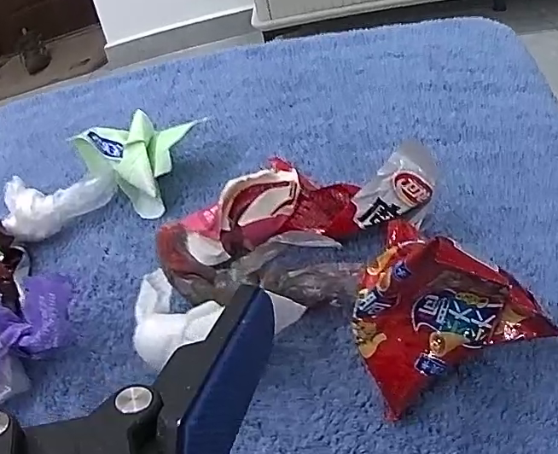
The spot at (62, 246) nearer to the lens than the spot at (12, 392)? Return a boolean. Answer: false
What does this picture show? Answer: It shows crumpled wrappers and other litter spread over a fuzzy blue surface, with part of a gripper in the foreground.
Which is nearest the camera out of the red snack bag seen at (439, 317) and the spot at (117, 36)? Answer: the red snack bag seen at (439, 317)
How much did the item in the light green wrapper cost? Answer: Can't tell from the photo.
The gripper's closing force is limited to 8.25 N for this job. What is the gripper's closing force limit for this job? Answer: The closing force limit is 8.25 N.
From this vantage point, how far off is the spot at (42, 3) in meters? Answer: approximately 2.169 m
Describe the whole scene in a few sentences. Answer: Several crumpled wrappers, plastic pieces and white tissue-like scraps lie scattered on a fuzzy blue surface. The wrappers include red, light green and purple ones, some with printed labels. A dark gripper part reaches in from the bottom, and a pale wall and floor are visible behind.
Depth estimate for the spot at (280, 122), please. Give it in meters. Answer: approximately 0.354 m
